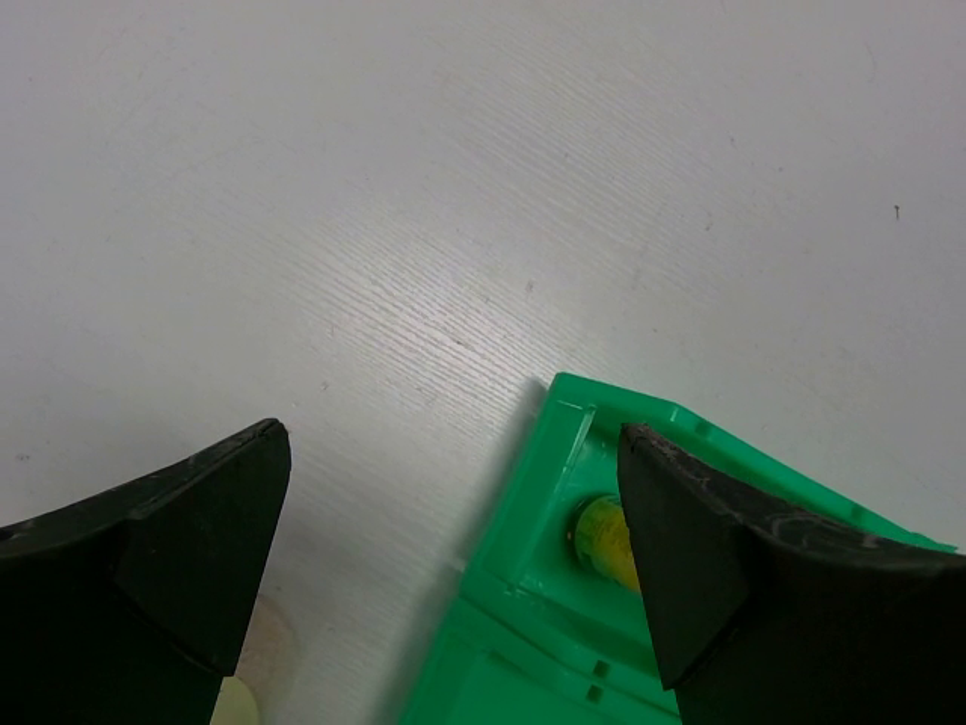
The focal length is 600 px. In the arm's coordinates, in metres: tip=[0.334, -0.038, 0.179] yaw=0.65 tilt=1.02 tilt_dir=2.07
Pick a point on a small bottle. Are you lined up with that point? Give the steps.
Small bottle: pixel (598, 535)
Spot straight below the gripper: (387, 437)
Gap right in the picture ≈ 0.098 m
Gap up in the picture ≈ -0.047 m
Picture right, in the arm's axes = (cos(yaw), sin(yaw)) = (cos(0.65), sin(0.65)) = (0.796, 0.605)
Picture up, in the arm's axes = (-sin(yaw), cos(yaw)) = (-0.605, 0.796)
Move = gap right × picture right + gap up × picture up = 0.098 × (0.796, 0.605) + (-0.047) × (-0.605, 0.796) = (0.106, 0.022) m
Goal = tip + move = (0.334, -0.038) + (0.106, 0.022) = (0.440, -0.016) m
Distance to move = √(0.106² + 0.022²) = 0.108 m
Lined up (within 0.02 m)? 0.108 ≥ 0.02, so no
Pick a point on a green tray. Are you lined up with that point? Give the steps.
Green tray: pixel (541, 641)
Spot straight below the gripper: (387, 437)
Gap right in the picture ≈ 0.061 m
Gap up in the picture ≈ -0.087 m
Picture right, in the arm's axes = (cos(yaw), sin(yaw)) = (cos(0.65), sin(0.65)) = (0.796, 0.605)
Picture up, in the arm's axes = (-sin(yaw), cos(yaw)) = (-0.605, 0.796)
Move = gap right × picture right + gap up × picture up = 0.061 × (0.796, 0.605) + (-0.087) × (-0.605, 0.796) = (0.101, -0.032) m
Goal = tip + move = (0.334, -0.038) + (0.101, -0.032) = (0.435, -0.070) m
Distance to move = √(0.101² + (-0.032)²) = 0.106 m
Lined up (within 0.02 m)? 0.106 ≥ 0.02, so no
